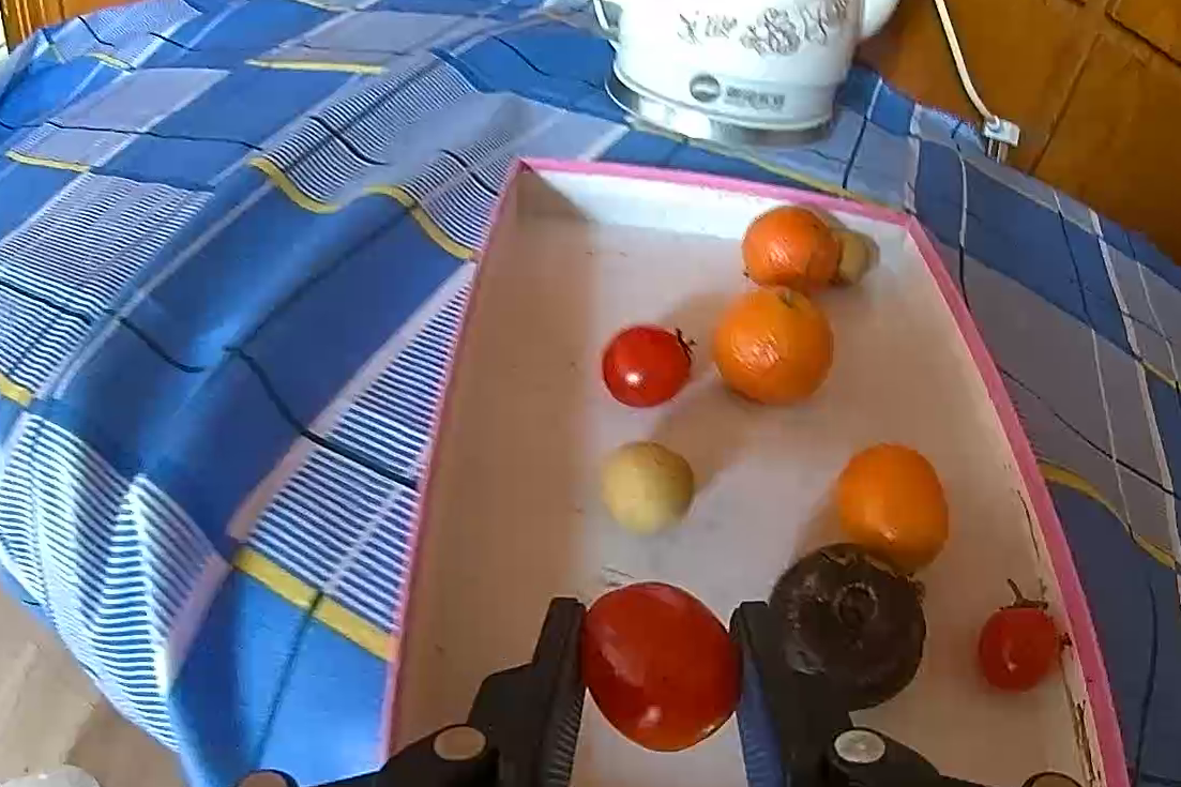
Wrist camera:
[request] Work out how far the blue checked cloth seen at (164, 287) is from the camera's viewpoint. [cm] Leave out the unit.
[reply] 20.7
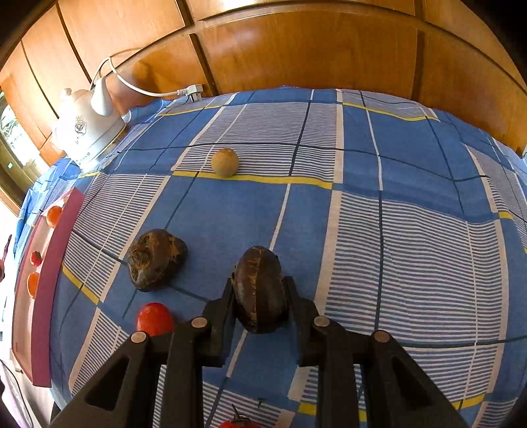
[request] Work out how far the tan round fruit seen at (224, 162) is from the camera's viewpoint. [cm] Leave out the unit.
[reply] 16.8
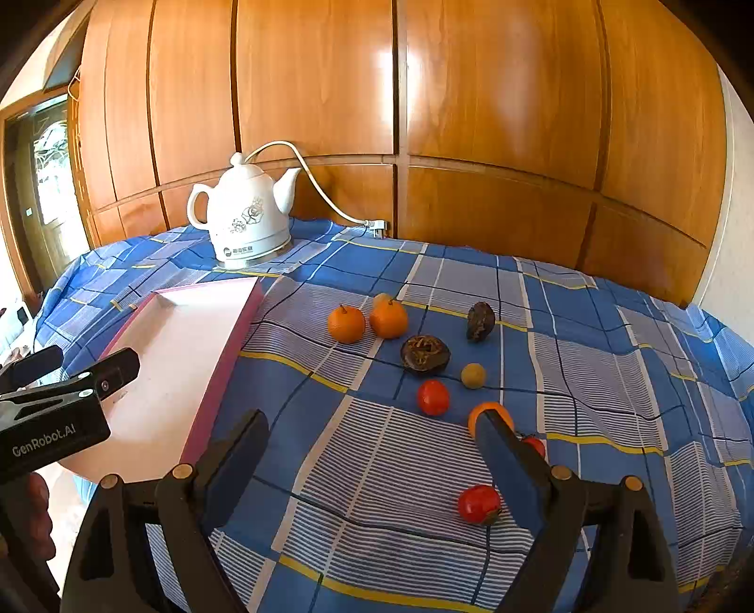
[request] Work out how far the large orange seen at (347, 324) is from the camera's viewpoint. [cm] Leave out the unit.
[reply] 28.5
